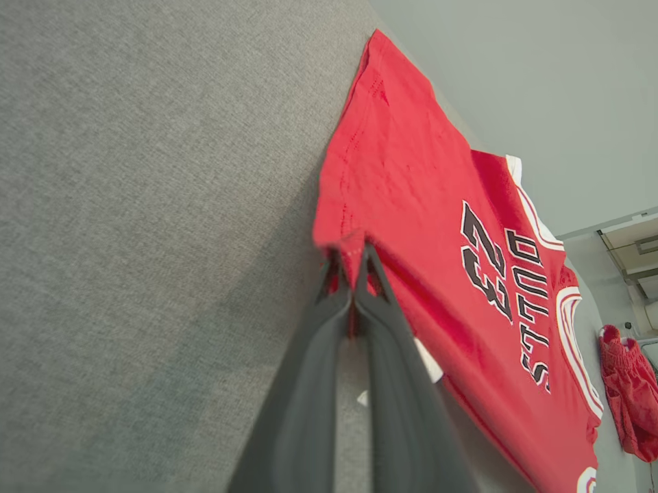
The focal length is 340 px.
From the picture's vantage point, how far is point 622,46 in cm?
52.7

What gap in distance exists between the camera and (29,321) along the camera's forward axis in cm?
11.0

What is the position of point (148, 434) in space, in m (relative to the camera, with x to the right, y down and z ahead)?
(-0.068, 0.071, 0.127)

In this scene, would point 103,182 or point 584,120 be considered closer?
point 103,182

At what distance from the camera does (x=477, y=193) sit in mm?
317

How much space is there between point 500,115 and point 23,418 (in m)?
0.80

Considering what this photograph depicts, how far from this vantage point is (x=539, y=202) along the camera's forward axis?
0.82m

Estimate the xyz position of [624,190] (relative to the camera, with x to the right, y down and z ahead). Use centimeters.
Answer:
(68.7, -12.9, 72.9)

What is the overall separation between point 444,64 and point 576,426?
0.62 metres

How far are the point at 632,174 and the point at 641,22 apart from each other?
0.34 meters

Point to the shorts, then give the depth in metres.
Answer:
(636, 396), 0.431 metres

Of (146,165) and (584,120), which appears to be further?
(584,120)

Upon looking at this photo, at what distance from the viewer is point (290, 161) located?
0.18 m

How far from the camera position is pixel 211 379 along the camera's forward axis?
139 millimetres

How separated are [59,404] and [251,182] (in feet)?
0.36

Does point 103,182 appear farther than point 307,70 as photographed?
No

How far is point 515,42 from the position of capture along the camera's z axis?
1.864 ft

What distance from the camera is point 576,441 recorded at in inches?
11.88
